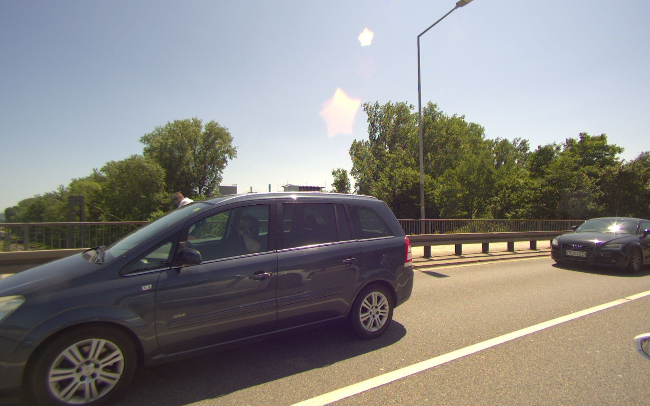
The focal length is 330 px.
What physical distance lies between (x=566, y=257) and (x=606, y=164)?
956 inches

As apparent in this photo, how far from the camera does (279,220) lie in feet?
12.1

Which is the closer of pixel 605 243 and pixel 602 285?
pixel 602 285

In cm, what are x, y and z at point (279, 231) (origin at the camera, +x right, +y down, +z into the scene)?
(-51, 27, 356)

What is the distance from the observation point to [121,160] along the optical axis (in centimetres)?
7753

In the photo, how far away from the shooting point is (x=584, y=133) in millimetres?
31906

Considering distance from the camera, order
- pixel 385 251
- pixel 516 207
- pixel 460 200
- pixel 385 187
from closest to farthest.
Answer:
pixel 385 251
pixel 516 207
pixel 460 200
pixel 385 187

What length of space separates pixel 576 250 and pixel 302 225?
29.2 ft

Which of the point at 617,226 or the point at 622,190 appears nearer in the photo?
the point at 617,226

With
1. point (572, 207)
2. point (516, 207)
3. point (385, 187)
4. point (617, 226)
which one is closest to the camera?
point (617, 226)

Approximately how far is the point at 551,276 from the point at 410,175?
38.3m

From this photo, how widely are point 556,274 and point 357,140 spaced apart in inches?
2640

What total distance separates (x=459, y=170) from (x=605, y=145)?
615 inches

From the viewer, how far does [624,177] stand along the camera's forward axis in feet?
87.8

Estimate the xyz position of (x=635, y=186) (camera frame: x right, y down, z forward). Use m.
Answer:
(30.18, -1.78, 32.68)

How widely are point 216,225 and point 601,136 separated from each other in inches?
1536

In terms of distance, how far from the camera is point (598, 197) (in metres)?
29.0

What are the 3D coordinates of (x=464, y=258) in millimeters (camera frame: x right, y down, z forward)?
(3833, 1443, 9340)

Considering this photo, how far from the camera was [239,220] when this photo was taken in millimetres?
3123

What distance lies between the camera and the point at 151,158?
2973 inches

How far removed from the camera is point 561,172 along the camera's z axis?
27.9 meters

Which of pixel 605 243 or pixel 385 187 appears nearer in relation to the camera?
pixel 605 243

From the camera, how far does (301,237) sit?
141 inches
